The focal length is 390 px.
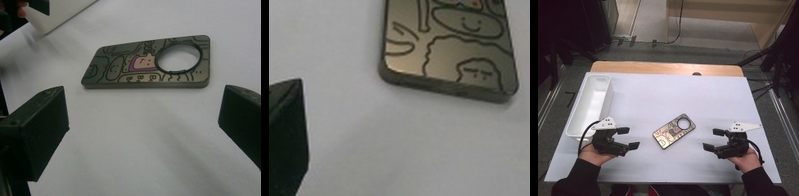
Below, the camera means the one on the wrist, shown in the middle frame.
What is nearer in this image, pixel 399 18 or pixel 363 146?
pixel 363 146

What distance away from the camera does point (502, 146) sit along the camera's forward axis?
20.4cm

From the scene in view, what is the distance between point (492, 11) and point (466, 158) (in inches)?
4.05

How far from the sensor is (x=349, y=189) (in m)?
0.171

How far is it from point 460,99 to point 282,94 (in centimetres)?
13.5

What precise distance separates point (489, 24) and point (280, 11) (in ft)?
0.401

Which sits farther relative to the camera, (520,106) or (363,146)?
(520,106)

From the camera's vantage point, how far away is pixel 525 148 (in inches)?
8.15

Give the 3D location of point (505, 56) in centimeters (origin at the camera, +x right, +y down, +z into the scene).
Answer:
(6.2, -2.4, 22.5)

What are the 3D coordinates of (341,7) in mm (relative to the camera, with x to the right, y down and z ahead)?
(-34, -53, 231)

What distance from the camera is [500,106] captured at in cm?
21.9

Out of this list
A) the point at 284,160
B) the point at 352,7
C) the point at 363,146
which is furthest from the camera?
the point at 352,7

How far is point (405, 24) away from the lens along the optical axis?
0.219 meters

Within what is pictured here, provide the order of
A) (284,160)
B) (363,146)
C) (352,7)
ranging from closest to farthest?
(284,160) → (363,146) → (352,7)

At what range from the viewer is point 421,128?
0.649 ft

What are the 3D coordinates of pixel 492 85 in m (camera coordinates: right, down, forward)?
(0.051, -0.007, 0.211)

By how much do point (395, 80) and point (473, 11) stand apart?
7.4 centimetres

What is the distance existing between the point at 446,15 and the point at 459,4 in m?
0.015

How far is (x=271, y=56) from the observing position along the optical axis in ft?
0.655

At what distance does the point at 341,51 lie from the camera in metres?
0.213

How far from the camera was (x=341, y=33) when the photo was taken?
0.220m

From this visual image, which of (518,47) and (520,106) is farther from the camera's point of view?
(518,47)
